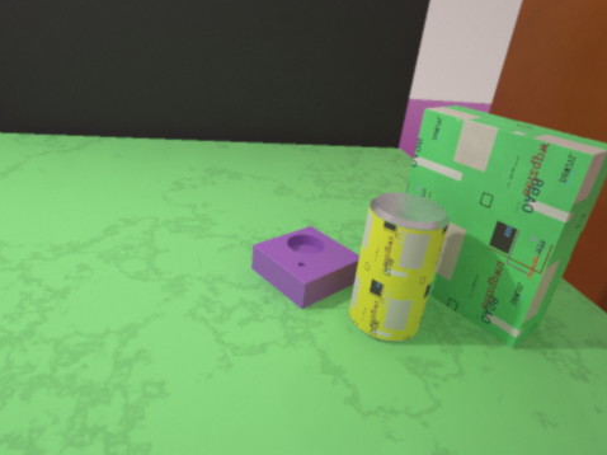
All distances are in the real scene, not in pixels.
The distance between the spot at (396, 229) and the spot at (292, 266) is 13 centimeters.
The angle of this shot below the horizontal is 28 deg.
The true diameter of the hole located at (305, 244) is 4 centimeters.
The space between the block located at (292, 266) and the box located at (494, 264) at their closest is 5 centimeters.
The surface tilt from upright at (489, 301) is 0 deg.
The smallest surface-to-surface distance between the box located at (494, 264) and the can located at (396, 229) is 4 centimeters.
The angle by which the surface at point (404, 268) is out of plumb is 0 deg.
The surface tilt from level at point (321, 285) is 89 deg.
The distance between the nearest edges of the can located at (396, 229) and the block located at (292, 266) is 2 centimeters.
